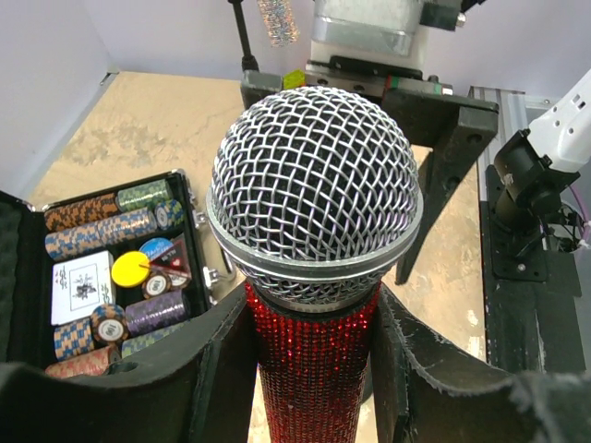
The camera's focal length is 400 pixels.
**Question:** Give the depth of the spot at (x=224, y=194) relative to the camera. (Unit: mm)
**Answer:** 91 millimeters

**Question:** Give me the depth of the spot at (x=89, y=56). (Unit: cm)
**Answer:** 80.9 centimeters

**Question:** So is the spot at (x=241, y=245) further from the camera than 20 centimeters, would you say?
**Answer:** no

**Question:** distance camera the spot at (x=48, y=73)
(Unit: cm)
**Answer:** 72.5 centimeters

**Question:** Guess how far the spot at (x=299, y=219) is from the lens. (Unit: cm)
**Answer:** 8.4 centimeters

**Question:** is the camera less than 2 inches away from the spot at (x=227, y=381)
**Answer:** no

